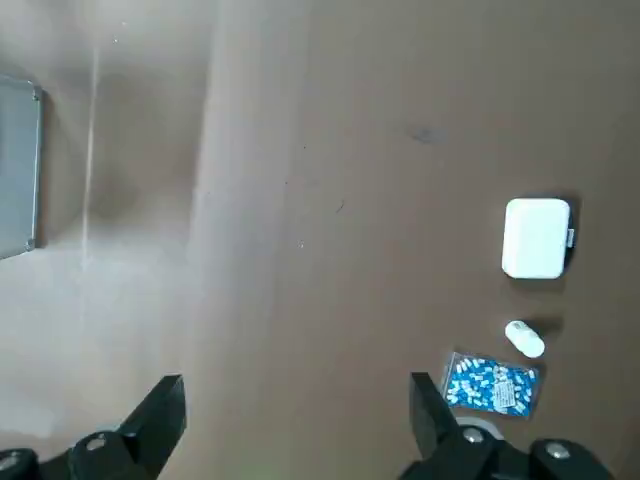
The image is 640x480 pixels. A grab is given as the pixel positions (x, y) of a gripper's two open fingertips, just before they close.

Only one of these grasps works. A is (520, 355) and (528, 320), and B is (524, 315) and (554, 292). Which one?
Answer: A

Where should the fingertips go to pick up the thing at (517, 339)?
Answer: [[509, 349], [537, 325]]

